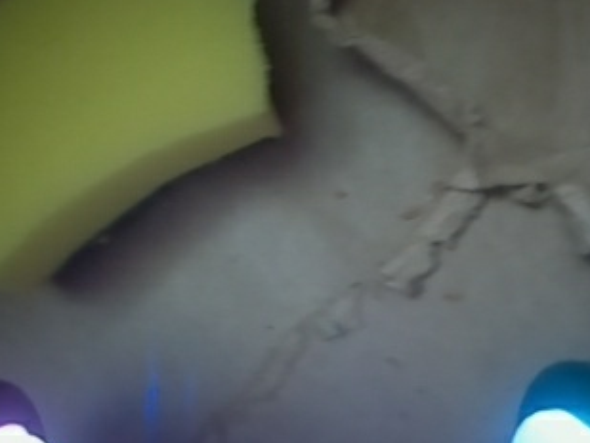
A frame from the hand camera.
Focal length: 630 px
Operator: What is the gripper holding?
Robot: Nothing that can be seen.
Operator: Measure the straight-line distance from the spot at pixel x=77, y=75 to the point at x=537, y=83.
Robot: approximately 3.0 inches
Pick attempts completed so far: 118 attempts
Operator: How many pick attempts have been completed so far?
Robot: So far, 118 attempts have been completed.
Operator: From the camera's viewpoint, is the point at x=401, y=79 closer in than the point at x=71, y=77? Write 1 for yes and 0 for no.
Robot: 0
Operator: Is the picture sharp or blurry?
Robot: The picture is rather blurry and dim.
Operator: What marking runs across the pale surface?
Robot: A jagged, crack-like line with rough, flaky edges runs across it.
